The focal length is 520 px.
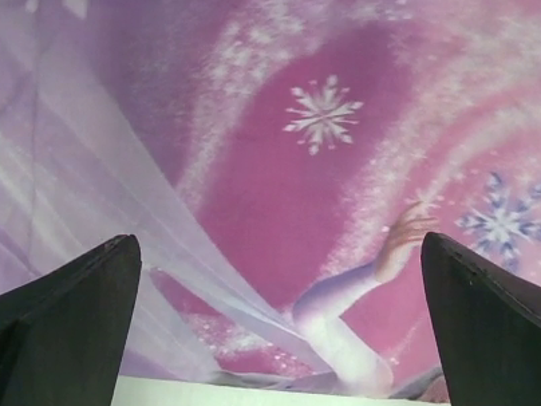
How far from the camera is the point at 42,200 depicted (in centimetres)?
29.5

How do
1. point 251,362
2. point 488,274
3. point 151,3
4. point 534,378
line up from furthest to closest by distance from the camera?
point 251,362 → point 151,3 → point 488,274 → point 534,378

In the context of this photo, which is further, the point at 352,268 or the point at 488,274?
the point at 352,268

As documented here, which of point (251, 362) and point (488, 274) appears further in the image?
point (251, 362)

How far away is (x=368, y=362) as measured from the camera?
13.14 inches

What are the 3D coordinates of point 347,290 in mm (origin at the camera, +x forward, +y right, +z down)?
(319, 47, 53)

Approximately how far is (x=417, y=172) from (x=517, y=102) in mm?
69

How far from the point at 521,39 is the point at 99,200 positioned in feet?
0.832

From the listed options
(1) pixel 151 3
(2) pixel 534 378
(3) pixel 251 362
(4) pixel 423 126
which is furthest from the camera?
(3) pixel 251 362

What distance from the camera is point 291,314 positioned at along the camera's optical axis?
0.322 m

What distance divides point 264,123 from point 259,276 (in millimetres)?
91

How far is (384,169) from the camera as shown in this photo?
300 millimetres

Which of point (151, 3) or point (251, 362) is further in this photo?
point (251, 362)

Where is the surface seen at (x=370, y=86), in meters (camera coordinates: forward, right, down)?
(0.287, 0.055, -0.065)

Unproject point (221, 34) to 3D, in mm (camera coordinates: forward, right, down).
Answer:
(277, -26, -90)

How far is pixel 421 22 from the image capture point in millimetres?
280

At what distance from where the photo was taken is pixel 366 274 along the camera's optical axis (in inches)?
12.49

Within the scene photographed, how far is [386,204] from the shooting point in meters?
0.306

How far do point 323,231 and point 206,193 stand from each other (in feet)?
0.234

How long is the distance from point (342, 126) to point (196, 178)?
87 millimetres

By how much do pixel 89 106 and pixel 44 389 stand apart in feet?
0.708

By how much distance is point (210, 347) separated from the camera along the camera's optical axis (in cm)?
32.6

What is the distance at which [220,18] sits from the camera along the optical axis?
275 millimetres
